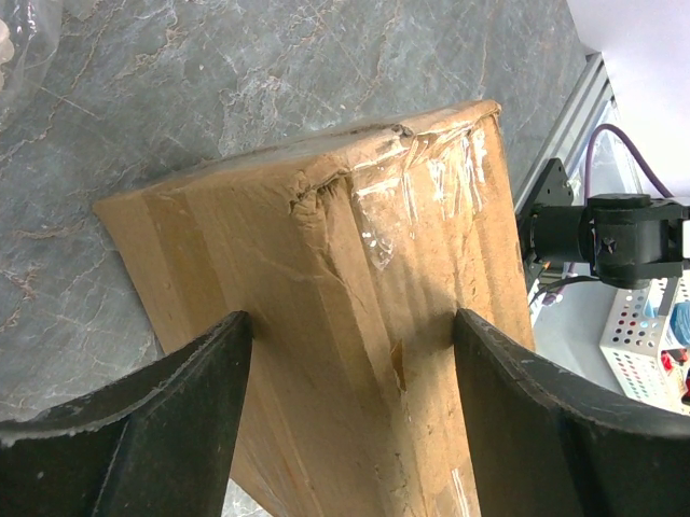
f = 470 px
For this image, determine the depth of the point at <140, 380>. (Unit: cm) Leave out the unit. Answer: 9.1
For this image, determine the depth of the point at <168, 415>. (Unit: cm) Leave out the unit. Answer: 8.3
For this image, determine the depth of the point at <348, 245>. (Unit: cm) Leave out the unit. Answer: 11.2
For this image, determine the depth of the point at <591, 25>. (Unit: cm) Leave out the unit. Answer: 60.4
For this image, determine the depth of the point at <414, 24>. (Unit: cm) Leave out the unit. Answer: 39.3
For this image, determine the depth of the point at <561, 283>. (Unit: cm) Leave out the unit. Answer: 54.8
